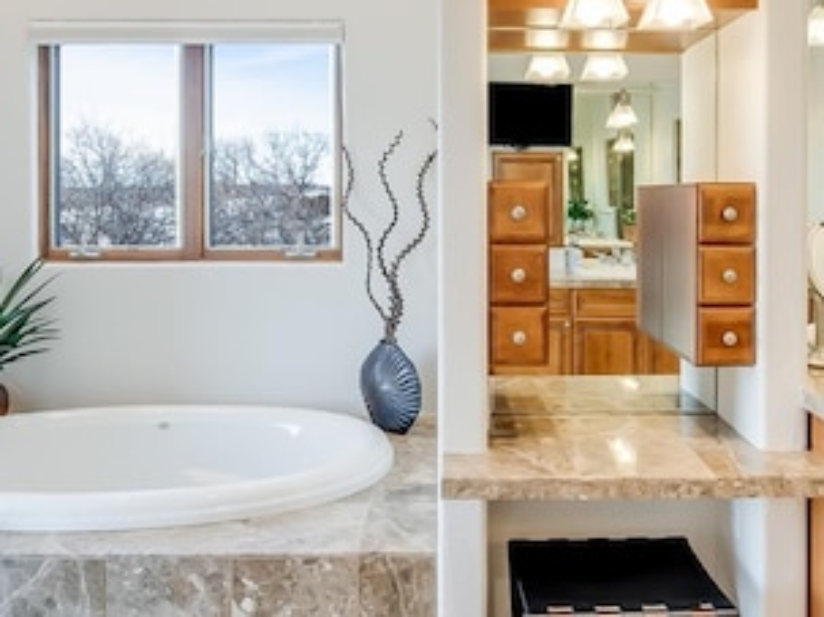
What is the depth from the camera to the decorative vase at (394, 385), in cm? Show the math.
Edges: (375, 345), (407, 431)
Actual size across the view ≈ 34.2 cm
Size in the image = sqrt((407 - 375)^2 + (431 - 345)^2) = 92 px
Focal length ≈ 860 px
Distance from the camera = focal length * actual size / size in the image = 860 * 34.2 / 92 = 319.7 cm
